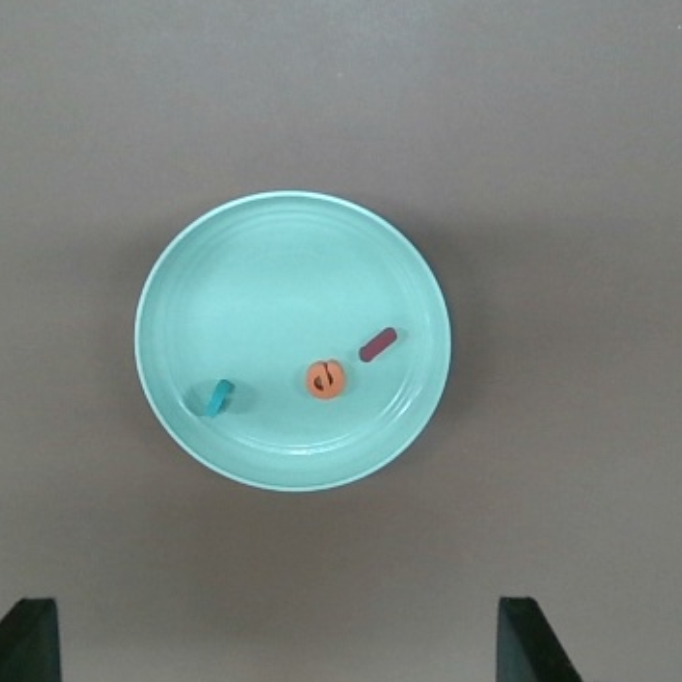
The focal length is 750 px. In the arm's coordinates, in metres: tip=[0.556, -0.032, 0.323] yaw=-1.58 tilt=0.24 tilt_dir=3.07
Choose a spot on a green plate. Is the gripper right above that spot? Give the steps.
Green plate: pixel (276, 284)
Spot straight below the gripper: (318, 263)
Error right in the picture ≈ -0.027 m
Error up in the picture ≈ -0.013 m
Picture right, in the arm's axes = (cos(yaw), sin(yaw)) = (cos(-1.58), sin(-1.58)) = (-0.009, -1.000)
Picture up, in the arm's axes = (-sin(yaw), cos(yaw)) = (1.000, -0.009)
Move = error right · picture right + error up · picture up = -0.027 · (-0.009, -1.000) + (-0.013) · (1.000, -0.009) = (-0.013, 0.027) m
Goal = tip + move = (0.556, -0.032) + (-0.013, 0.027) = (0.543, -0.005) m
Distance to move = √((-0.013)² + 0.027²) = 0.030 m
Lined up (within 0.02 m)? 0.030 ≥ 0.02, so no
